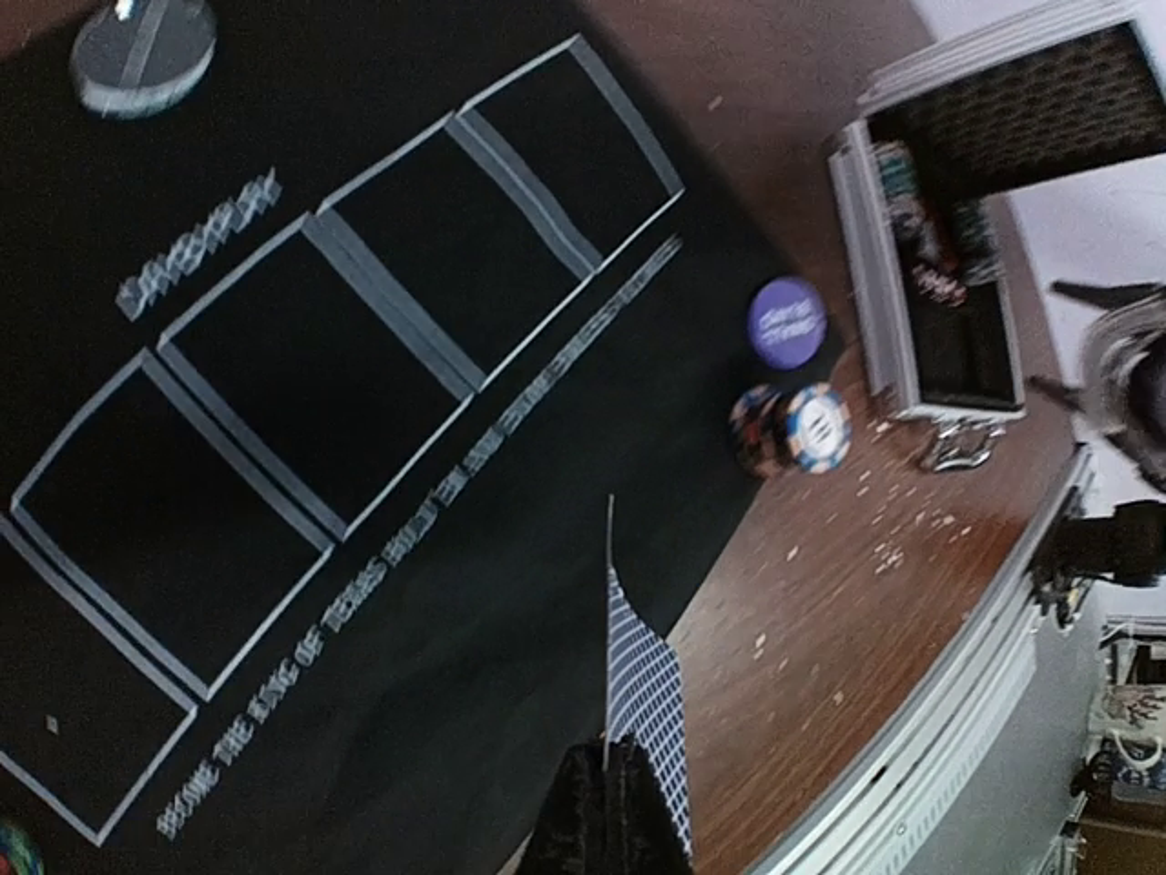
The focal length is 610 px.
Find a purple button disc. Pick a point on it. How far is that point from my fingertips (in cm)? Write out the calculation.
Where the fingertips would meet: pixel (606, 768), depth: about 9.3 cm
Purple button disc: pixel (787, 314), depth: about 30.7 cm
Forward = object depth - fingertip depth = 30.7 - 9.3 = 21.4 cm
Right of the fingertips: about 9.8 cm
Down from the fingertips: about -12.6 cm
Total distance = sqrt(forward^2 + right^2 + down^2) = sqrt(21.4^2 + 9.8^2 + (-12.6)^2) = 26.7 cm
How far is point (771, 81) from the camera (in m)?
0.35
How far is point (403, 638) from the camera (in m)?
0.20
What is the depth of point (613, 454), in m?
0.26
